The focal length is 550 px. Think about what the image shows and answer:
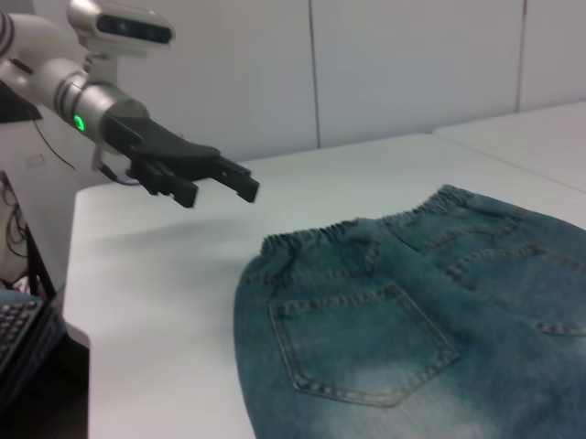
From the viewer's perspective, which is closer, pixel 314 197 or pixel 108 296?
pixel 108 296

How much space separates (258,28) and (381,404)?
25.10 inches

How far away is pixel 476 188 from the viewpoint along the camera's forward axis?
2.328ft

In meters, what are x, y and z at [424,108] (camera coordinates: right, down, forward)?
(0.221, -0.199, 0.978)

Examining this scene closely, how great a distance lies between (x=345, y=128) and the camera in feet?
3.11

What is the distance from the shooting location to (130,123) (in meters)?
0.48

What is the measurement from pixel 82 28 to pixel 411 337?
0.37 meters

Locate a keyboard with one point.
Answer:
(18, 330)

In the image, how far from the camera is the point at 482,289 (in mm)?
474

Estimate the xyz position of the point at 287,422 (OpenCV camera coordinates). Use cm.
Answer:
(-0.8, 12.9, 35.8)

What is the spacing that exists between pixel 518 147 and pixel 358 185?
27.7cm

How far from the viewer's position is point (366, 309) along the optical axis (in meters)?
0.47

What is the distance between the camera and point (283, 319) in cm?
46.5

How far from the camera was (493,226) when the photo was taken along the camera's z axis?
565mm

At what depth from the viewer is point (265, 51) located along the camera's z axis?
856 millimetres

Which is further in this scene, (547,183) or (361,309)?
(547,183)

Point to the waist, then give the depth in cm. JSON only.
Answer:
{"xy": [320, 236], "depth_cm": 56.9}

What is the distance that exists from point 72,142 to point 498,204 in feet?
1.99
